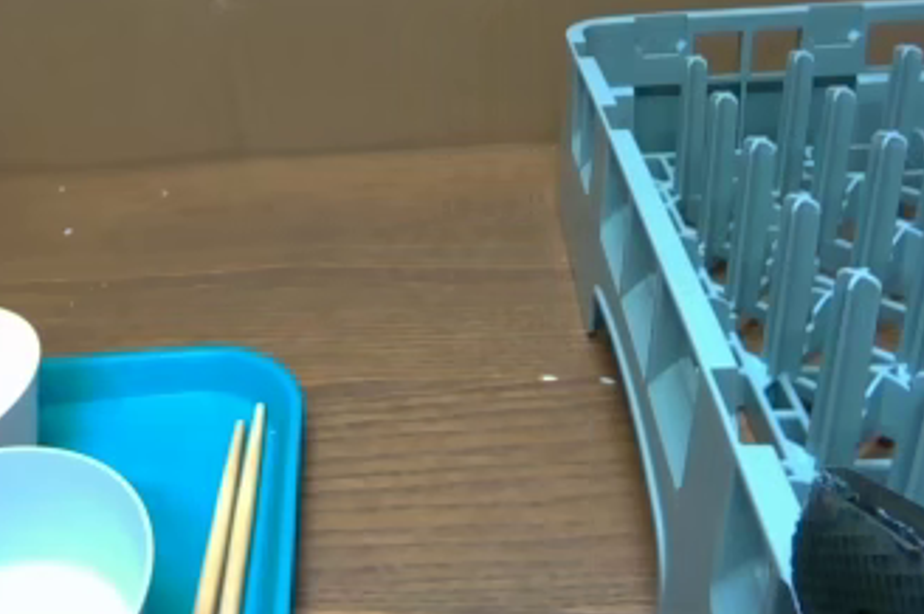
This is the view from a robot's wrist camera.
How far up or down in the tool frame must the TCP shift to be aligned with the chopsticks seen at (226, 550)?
Down by 181 mm.
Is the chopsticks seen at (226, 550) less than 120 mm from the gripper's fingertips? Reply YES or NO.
NO.
